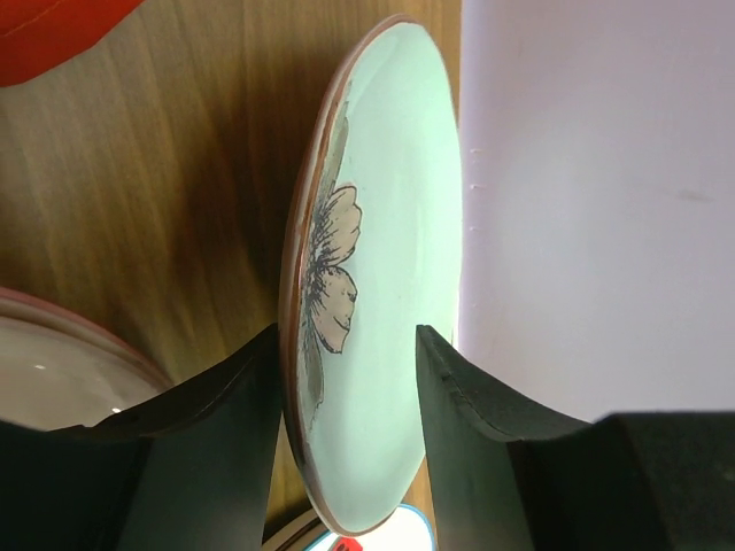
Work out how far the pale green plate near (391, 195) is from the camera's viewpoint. 7.9 inches.
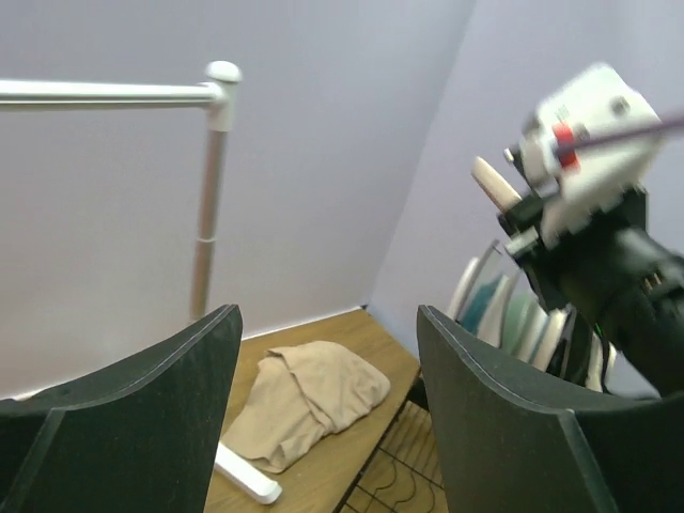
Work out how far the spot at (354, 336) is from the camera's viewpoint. 40.7 inches.
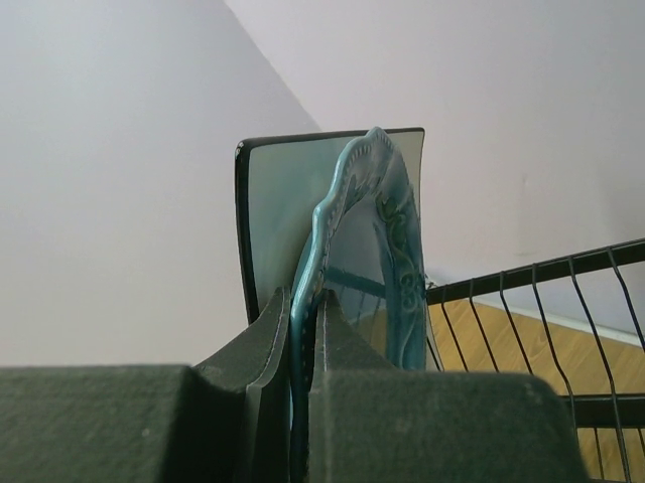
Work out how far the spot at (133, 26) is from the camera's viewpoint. 21.4 inches.
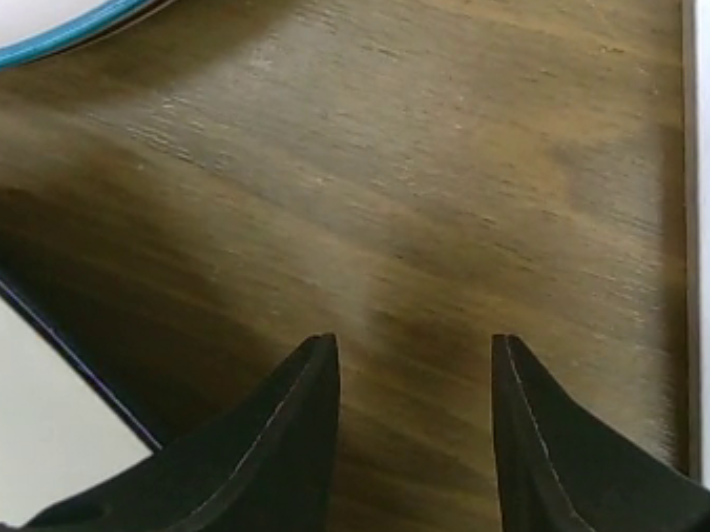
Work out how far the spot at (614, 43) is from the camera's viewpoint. 6.0 inches.
